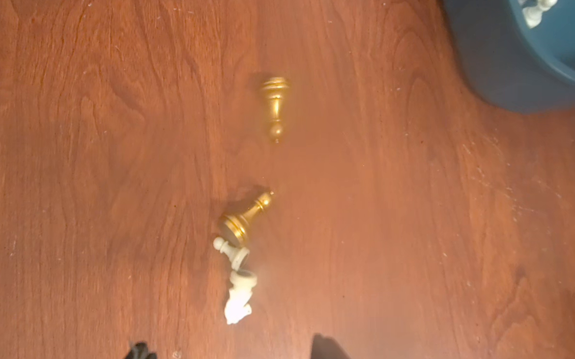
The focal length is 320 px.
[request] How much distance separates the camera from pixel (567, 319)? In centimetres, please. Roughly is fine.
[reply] Roughly 26 cm
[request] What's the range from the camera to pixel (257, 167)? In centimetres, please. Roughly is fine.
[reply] Roughly 24 cm
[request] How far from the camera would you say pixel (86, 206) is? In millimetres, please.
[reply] Roughly 215 mm
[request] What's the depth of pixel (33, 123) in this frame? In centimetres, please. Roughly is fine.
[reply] Roughly 22 cm
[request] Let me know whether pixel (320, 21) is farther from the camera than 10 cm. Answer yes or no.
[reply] Yes
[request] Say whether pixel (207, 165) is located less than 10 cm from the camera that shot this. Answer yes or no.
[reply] No
